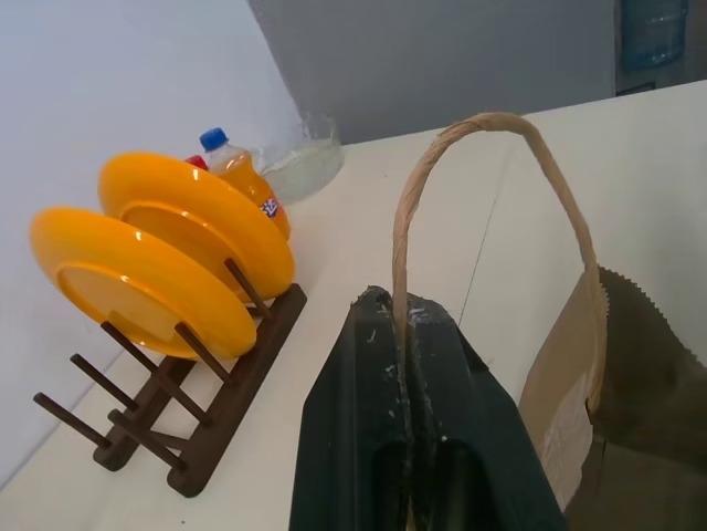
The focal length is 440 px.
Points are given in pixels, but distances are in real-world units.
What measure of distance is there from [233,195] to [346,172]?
14.36 inches

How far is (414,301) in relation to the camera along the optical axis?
0.268ft

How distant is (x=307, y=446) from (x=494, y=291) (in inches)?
13.45

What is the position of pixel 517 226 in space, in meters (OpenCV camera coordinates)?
(0.160, -0.041, 0.427)

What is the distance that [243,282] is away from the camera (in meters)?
0.395

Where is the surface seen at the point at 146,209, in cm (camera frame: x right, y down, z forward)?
(-17.4, -5.0, 36.6)

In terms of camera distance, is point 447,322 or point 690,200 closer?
point 447,322

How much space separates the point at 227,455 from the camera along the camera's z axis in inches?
13.89

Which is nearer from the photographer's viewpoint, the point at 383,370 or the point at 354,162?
the point at 383,370

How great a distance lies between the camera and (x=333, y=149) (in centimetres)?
68.6

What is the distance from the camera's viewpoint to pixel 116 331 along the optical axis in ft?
1.241

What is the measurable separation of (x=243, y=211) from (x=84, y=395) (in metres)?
0.314

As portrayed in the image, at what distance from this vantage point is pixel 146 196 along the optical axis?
0.357m

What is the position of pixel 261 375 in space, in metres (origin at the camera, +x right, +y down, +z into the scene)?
(-0.083, 0.096, 0.392)

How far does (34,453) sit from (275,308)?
29.7 cm

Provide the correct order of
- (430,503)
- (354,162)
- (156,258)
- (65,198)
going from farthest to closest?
(354,162) → (65,198) → (156,258) → (430,503)

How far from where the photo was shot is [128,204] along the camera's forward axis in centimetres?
37.2

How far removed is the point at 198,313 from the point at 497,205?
321 mm

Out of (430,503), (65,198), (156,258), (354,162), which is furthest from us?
(354,162)

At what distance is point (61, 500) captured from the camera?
386 mm

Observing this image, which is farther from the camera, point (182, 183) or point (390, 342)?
point (182, 183)

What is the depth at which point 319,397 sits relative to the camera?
0.067 meters

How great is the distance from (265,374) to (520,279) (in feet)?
0.789
